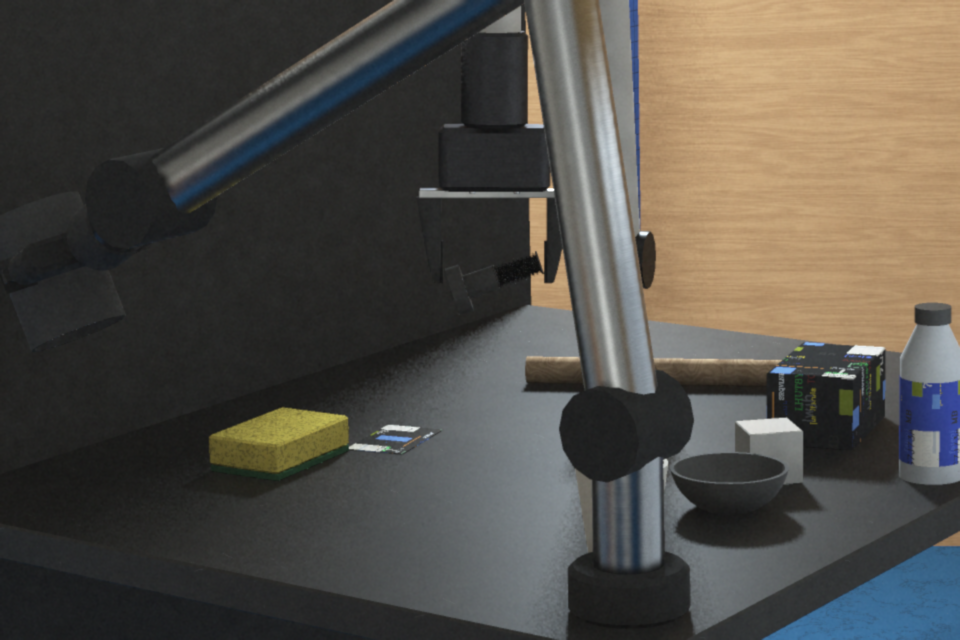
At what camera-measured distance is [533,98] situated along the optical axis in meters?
5.026

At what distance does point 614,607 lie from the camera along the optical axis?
1986 mm

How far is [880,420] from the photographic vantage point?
8.302 ft

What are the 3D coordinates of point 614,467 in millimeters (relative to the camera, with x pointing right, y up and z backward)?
(93, -102, -1970)

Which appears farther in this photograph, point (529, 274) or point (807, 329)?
point (807, 329)

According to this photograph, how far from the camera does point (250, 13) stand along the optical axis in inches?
103.57

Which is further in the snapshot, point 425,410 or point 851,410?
point 425,410

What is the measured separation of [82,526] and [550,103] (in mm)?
573

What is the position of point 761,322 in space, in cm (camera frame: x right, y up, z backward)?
(50.0, -0.4, -506.3)

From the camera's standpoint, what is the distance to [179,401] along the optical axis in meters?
2.608

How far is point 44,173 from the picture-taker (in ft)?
7.986

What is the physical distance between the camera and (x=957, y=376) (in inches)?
91.23

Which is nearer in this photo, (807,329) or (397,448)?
(397,448)

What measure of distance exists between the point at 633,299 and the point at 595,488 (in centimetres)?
13.8

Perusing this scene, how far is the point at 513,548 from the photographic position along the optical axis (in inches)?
86.01

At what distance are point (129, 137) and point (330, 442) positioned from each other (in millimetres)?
329

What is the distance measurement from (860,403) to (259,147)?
2.180ft
